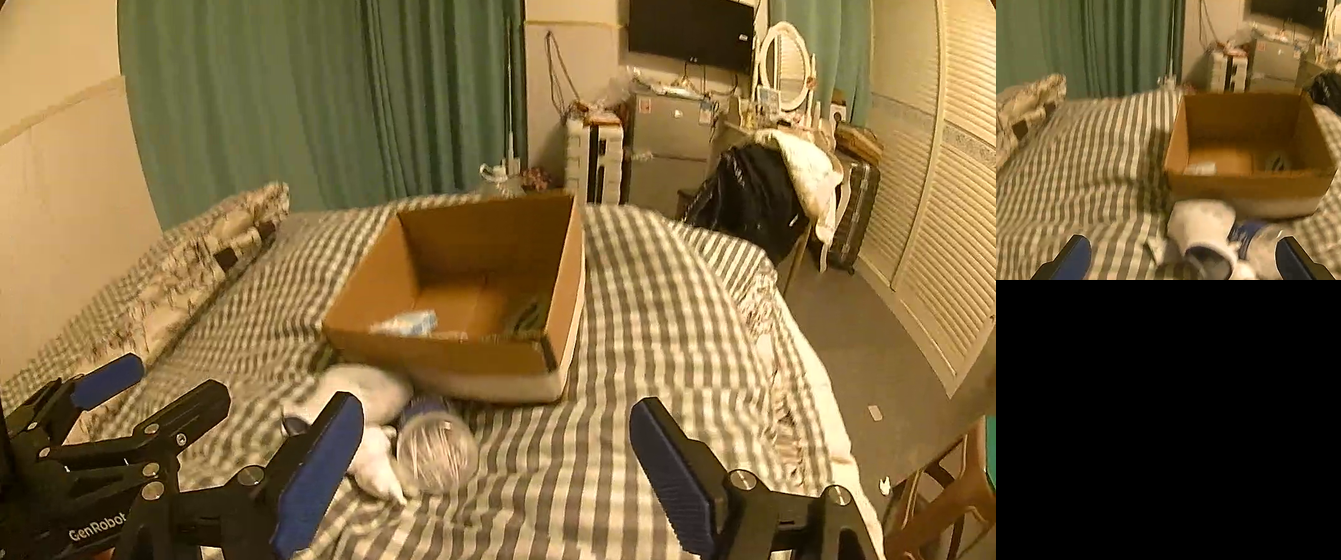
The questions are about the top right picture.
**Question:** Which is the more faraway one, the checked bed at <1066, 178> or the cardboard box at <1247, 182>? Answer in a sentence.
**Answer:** Of the checked bed at <1066, 178> and the cardboard box at <1247, 182>, the one sitting further away is the checked bed.

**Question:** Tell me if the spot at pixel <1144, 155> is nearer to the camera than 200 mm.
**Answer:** No.

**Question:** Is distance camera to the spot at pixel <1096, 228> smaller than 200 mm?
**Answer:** No.

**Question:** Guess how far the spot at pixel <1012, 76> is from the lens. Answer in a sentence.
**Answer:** The spot at pixel <1012, 76> appears at a camera distance of 1050 mm.

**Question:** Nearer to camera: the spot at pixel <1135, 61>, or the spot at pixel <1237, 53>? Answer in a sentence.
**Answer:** Measured from the camera, the closer of the spot at pixel <1135, 61> and the spot at pixel <1237, 53> is the spot at pixel <1237, 53>.

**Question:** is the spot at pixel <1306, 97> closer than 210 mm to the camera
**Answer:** No.

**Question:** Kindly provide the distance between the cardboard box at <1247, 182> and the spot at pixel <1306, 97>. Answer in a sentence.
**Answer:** The direct distance between the cardboard box at <1247, 182> and the spot at pixel <1306, 97> works out to 209 mm.

